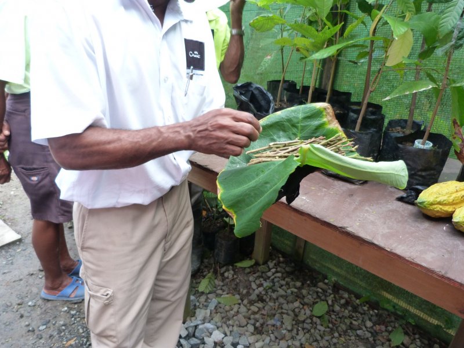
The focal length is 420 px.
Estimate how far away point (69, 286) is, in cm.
173.1
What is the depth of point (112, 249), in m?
1.034
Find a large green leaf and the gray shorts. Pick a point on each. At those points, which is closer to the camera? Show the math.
Large green leaf: at (273, 174), depth ≈ 82.9 cm
Gray shorts: at (34, 165), depth ≈ 145.2 cm
Depths: 82.9 < 145.2
Closer to the camera: large green leaf
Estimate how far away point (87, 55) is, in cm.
83.0
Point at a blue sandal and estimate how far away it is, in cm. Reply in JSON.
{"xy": [68, 292], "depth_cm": 171.1}
